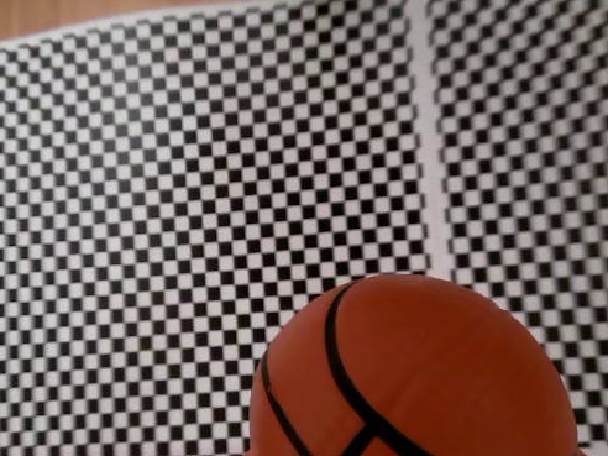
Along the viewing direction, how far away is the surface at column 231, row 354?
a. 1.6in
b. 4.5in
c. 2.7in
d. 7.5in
d. 7.5in
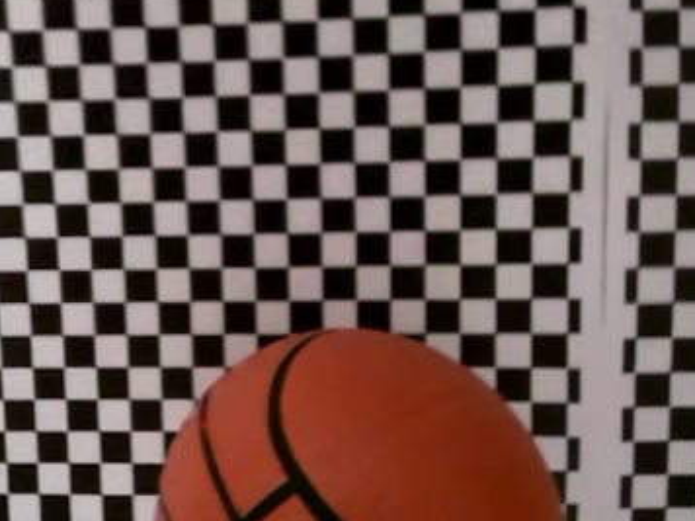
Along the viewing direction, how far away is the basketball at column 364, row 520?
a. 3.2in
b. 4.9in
a. 3.2in
